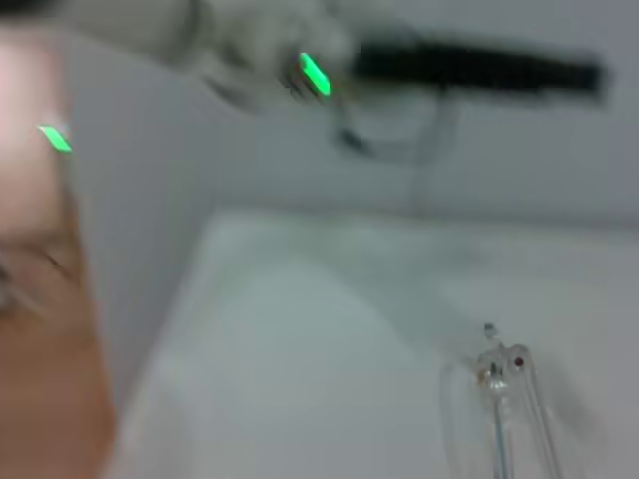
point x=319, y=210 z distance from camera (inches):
30.7
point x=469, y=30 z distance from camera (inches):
25.3
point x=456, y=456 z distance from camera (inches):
18.9
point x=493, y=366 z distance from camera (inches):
22.1
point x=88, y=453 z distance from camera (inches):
55.4
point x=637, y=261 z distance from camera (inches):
27.2
